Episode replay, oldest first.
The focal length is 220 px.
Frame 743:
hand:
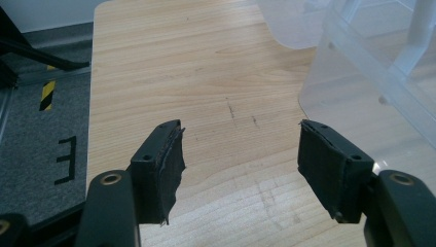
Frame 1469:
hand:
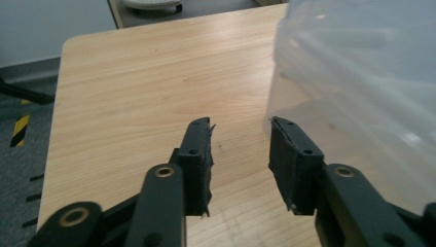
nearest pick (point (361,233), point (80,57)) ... point (361,233)
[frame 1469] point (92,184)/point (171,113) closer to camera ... point (92,184)
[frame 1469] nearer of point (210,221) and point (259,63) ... point (210,221)
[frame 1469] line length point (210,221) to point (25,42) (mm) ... 1461
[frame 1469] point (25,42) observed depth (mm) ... 1141
